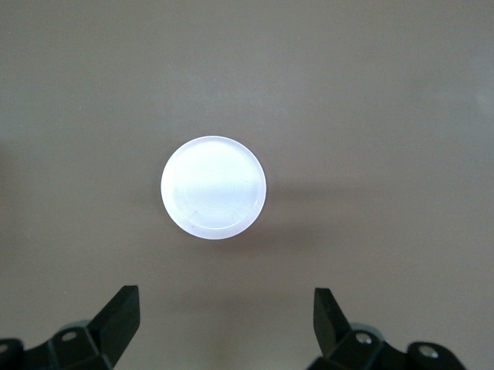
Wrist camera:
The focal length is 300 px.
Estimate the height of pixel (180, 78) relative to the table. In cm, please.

around 0.0 cm

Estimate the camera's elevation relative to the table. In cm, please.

around 53.4 cm

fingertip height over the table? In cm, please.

around 38.1 cm

